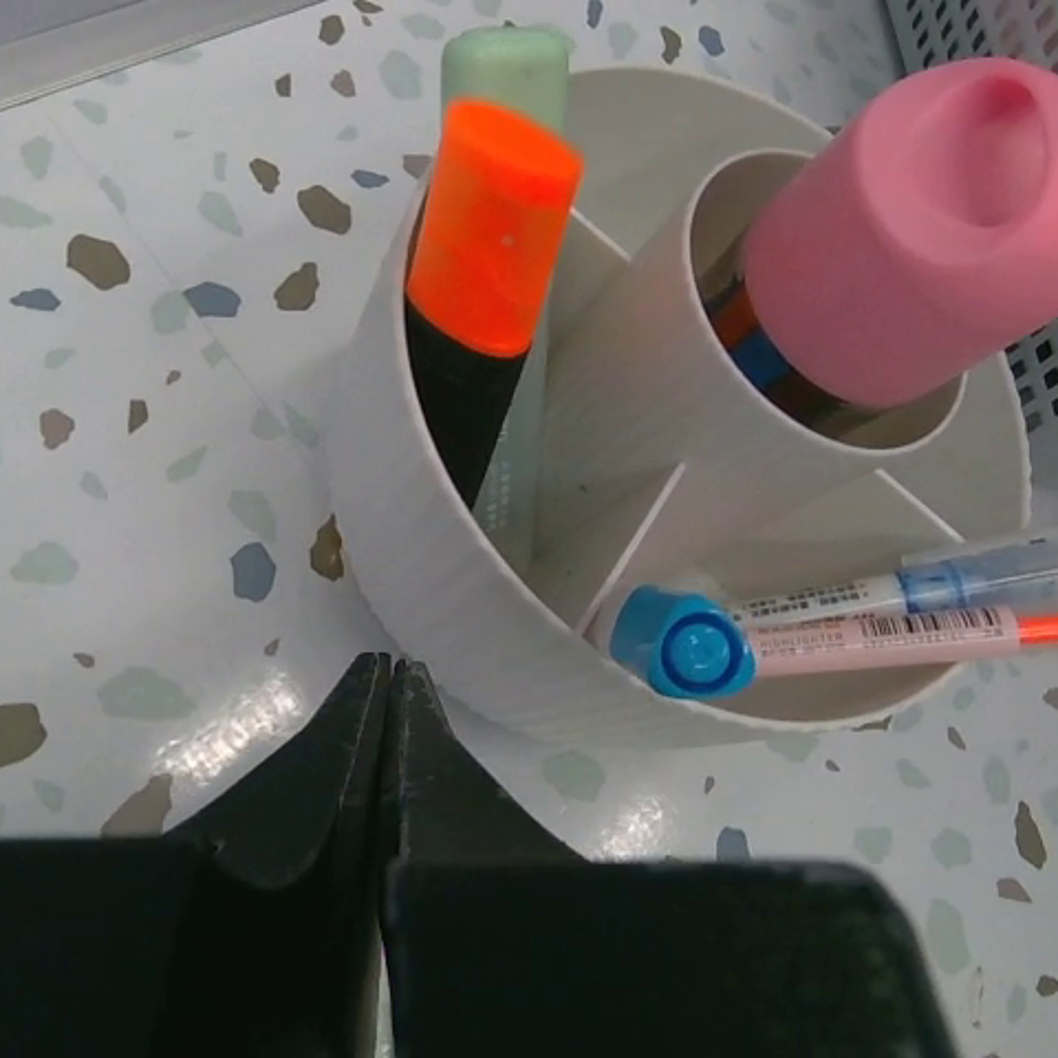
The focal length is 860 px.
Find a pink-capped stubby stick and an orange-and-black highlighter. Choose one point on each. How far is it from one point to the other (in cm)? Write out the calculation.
Pink-capped stubby stick: at (944, 221), depth ≈ 11.9 cm
Orange-and-black highlighter: at (481, 221), depth ≈ 13.0 cm
Offset across the image ≈ 6.4 cm
Depth offset = 13.0 - 11.9 = 1.1 cm
Distance = sqrt(offset across the image^2 + depth offset^2) = sqrt(6.4^2 + 1.1^2) = 6.5 cm
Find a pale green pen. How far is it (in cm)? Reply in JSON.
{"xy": [503, 67], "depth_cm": 13.5}
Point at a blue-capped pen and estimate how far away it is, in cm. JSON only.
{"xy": [691, 646], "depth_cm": 13.9}
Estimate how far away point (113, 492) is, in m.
0.222
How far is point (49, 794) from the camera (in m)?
0.196
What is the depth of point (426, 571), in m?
0.164
